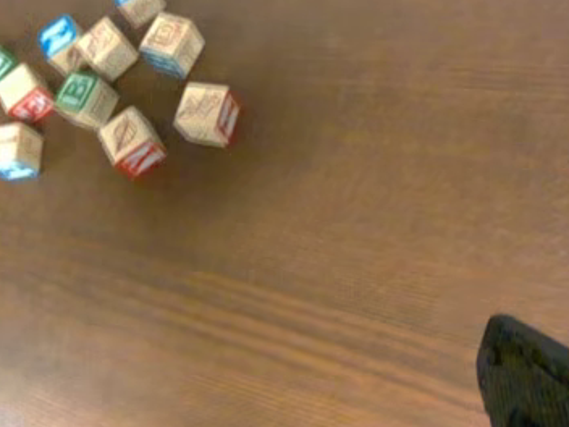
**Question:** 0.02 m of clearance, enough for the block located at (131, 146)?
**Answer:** no

